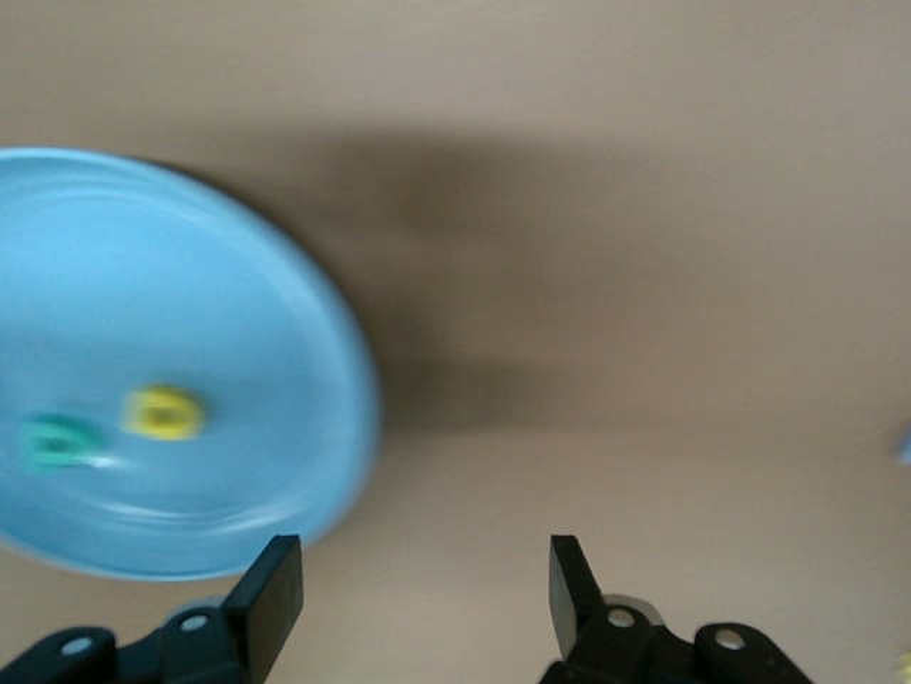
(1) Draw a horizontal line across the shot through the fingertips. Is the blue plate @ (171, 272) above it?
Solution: Yes.
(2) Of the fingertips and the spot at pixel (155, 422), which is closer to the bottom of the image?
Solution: The fingertips.
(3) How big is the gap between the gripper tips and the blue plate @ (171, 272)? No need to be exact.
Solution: 0.15 meters.
